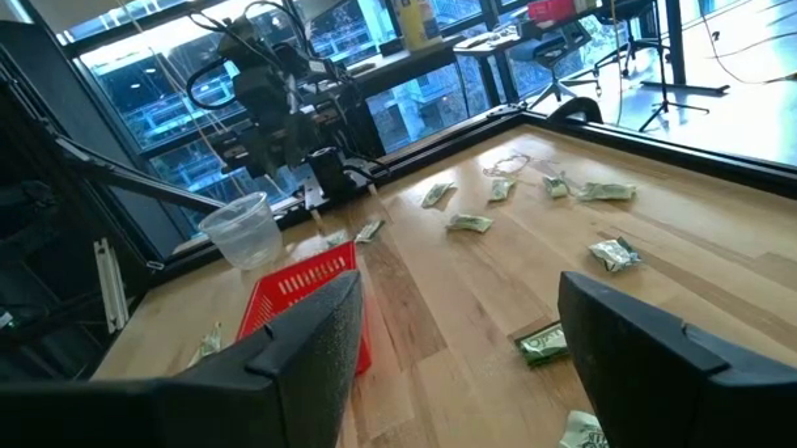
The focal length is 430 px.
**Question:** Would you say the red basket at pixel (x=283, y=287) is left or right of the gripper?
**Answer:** Left

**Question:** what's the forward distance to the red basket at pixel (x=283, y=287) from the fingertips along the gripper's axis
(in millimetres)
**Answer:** 299 mm

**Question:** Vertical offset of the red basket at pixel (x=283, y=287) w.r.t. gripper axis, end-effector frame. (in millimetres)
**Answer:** Down by 175 mm

